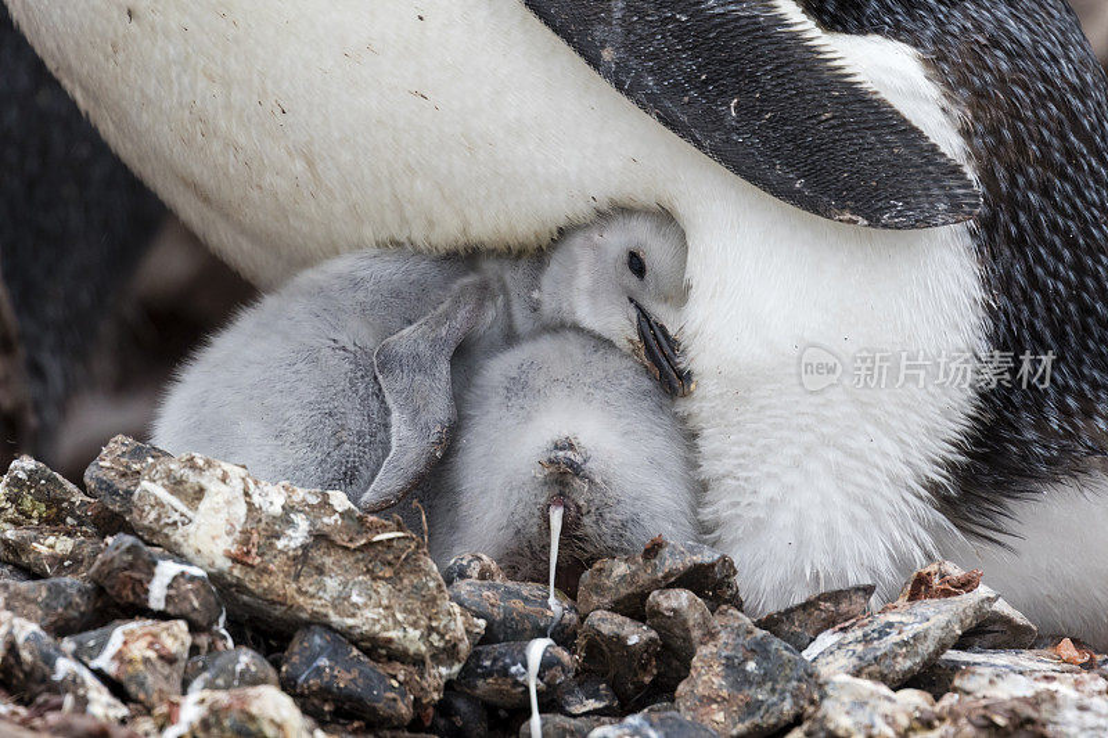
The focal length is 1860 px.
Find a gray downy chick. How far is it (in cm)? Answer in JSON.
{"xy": [402, 353], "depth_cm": 57.8}
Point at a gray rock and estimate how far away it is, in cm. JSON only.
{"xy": [298, 558], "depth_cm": 45.8}
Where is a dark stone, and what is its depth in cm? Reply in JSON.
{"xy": [898, 637], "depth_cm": 48.2}
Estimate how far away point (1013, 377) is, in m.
0.57
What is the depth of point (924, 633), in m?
0.48
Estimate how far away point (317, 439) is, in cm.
56.6
